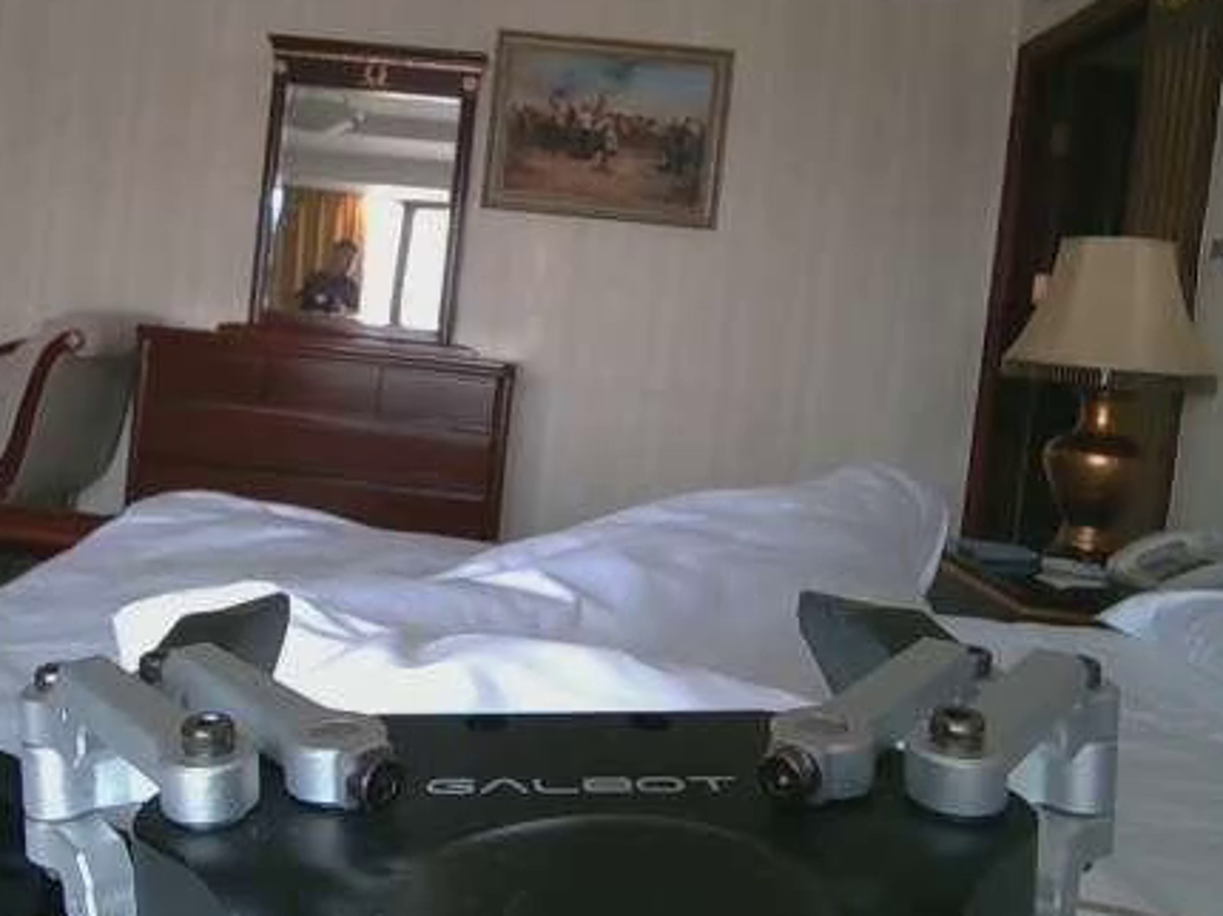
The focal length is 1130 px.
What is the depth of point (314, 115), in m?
3.69
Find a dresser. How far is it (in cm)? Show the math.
Pixel: (362, 428)
Opposite edges: (138, 404), (505, 446)
Size in pixels = sqrt((505 - 138)^2 + (446 - 404)^2) = 369 px
Real size: about 109.2 cm
Depth = focal length * real size / size in pixels = 1130 * 109.2 / 369 = 334.4 cm
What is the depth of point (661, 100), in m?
3.67
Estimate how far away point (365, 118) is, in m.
3.68
